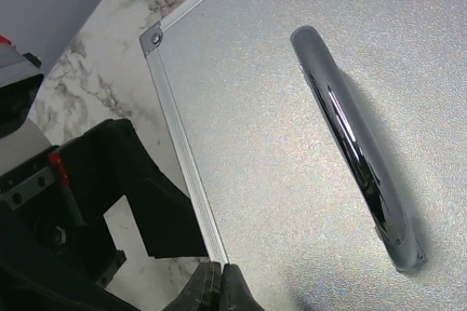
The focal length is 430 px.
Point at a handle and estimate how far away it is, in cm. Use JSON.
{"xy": [354, 151], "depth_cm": 12.3}
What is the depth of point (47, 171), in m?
0.24
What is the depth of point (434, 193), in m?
0.15
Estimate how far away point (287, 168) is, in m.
0.18
